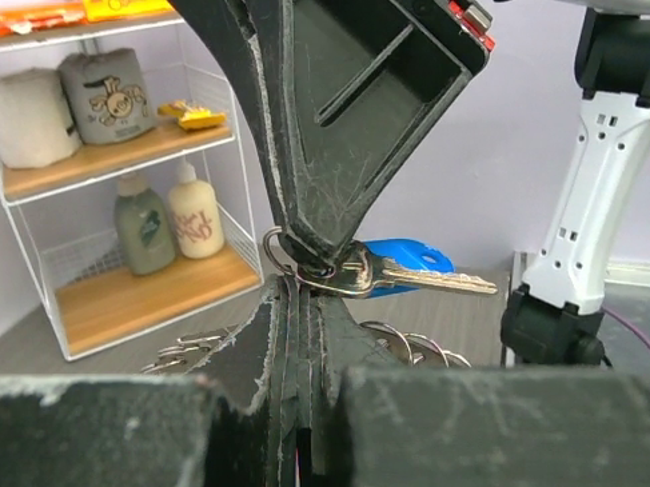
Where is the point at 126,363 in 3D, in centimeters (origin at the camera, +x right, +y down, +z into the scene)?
(-26.5, 16.0, 69.4)

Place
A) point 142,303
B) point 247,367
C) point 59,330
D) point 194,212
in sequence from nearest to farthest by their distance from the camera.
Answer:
point 247,367
point 59,330
point 142,303
point 194,212

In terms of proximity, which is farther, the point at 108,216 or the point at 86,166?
the point at 108,216

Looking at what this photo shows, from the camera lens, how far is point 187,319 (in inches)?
30.19

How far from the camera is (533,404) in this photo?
3.4 centimetres

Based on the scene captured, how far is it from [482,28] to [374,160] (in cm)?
5.9

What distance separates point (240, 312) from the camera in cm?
76.9

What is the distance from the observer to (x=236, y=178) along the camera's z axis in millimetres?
927

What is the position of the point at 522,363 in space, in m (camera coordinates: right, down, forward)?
(0.197, 0.120, 0.529)

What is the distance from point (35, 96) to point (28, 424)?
2.371ft

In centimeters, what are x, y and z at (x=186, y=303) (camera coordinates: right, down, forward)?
(-20.8, 8.9, 78.2)

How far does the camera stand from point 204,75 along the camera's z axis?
2.669 ft

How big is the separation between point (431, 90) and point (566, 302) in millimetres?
383

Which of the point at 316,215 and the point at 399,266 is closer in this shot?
the point at 316,215

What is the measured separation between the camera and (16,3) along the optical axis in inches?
28.61

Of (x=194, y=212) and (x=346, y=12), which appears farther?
(x=194, y=212)

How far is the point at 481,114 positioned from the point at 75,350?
651mm

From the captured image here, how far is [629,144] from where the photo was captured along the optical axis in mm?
422

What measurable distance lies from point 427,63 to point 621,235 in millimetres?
721

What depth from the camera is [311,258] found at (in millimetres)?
124

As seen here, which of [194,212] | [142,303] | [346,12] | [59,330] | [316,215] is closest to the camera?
[316,215]

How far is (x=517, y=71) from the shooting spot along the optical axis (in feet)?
2.27

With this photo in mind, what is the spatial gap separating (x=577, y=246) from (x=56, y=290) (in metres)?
0.77
